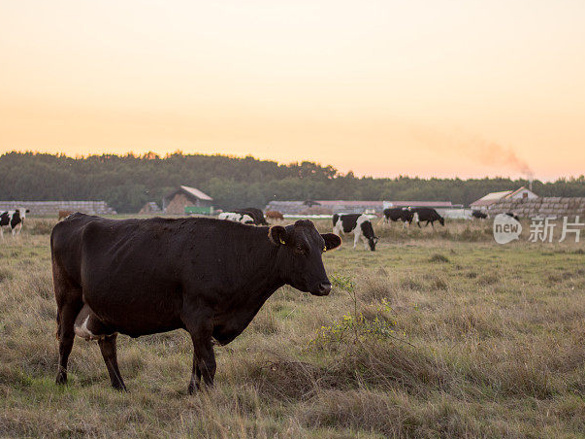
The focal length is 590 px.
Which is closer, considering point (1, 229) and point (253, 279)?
point (253, 279)

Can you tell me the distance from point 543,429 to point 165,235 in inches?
158

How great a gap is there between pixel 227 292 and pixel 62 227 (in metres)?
2.35

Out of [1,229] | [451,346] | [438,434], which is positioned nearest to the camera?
[438,434]

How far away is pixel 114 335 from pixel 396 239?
26992mm

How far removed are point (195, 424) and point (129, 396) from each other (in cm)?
126

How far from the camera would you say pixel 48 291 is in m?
12.0

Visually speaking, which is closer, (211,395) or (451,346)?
(211,395)

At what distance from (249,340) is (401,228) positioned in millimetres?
27741

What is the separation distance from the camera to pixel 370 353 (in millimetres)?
6434

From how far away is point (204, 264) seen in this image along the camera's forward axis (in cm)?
596

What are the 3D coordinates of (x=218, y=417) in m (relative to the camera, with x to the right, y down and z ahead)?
(-0.61, 1.63, 4.93)

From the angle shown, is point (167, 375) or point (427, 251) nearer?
point (167, 375)

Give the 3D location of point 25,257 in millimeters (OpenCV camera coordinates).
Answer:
(-8840, 1280, 20168)

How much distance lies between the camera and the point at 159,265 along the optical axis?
19.9ft

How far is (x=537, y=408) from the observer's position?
17.7 ft

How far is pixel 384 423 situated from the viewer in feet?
16.4

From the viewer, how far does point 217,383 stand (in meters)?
6.05

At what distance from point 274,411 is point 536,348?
344 cm

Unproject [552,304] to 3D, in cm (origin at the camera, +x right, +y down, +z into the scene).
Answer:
(481, 157, 1077)

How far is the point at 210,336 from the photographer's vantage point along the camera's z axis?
583 cm

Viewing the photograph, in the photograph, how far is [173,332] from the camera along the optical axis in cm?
888

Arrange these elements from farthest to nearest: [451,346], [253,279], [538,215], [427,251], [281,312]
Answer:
1. [538,215]
2. [427,251]
3. [281,312]
4. [451,346]
5. [253,279]
